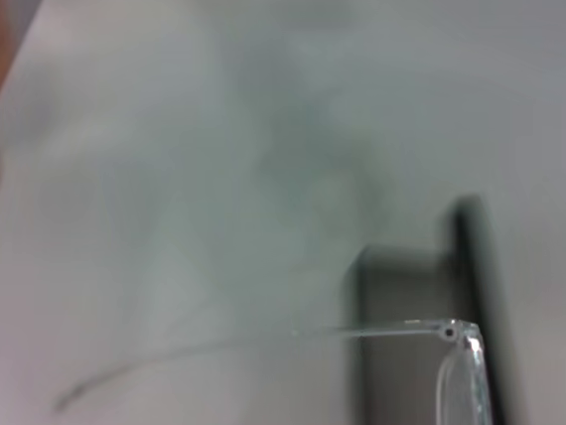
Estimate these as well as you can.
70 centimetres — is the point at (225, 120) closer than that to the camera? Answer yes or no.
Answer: Yes
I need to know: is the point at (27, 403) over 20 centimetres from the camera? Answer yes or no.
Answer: Yes
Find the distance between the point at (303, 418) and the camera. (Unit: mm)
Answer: 348
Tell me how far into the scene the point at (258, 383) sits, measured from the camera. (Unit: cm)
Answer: 36.1
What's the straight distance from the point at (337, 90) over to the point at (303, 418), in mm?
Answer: 304
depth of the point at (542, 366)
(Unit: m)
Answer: 0.420
